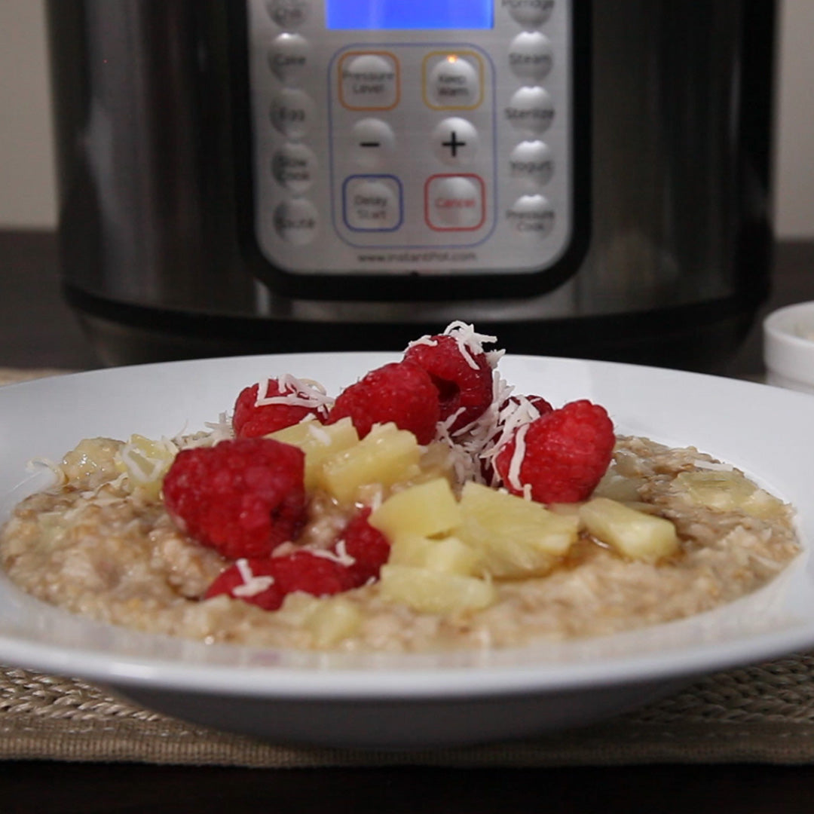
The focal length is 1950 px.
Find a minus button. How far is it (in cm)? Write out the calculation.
Location: (372, 142)
Endpoints: (370, 166), (374, 119)
Size in pixels = sqrt((374 - 370)^2 + (166 - 119)^2) = 47 px
Physical size: about 1.5 cm
Depth = focal length * physical size / size in pixels = 1950 * 1.5 / 47 = 62.2 cm
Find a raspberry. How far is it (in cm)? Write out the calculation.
Location: (282, 579)
Endpoints: (210, 586), (350, 573)
Size in pixels = sqrt((350 - 210)^2 + (586 - 573)^2) = 141 px
Physical size: about 3.1 cm
Depth = focal length * physical size / size in pixels = 1950 * 3.1 / 141 = 42.9 cm
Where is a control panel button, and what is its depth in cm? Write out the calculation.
Location: (368, 81)
Endpoints: (338, 68), (399, 92)
Size in pixels = sqrt((399 - 338)^2 + (92 - 68)^2) = 66 px
Physical size: about 2.0 cm
Depth = focal length * physical size / size in pixels = 1950 * 2.0 / 66 = 59.1 cm
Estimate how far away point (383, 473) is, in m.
0.460
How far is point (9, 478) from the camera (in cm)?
51.6
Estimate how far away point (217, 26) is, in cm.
60.2
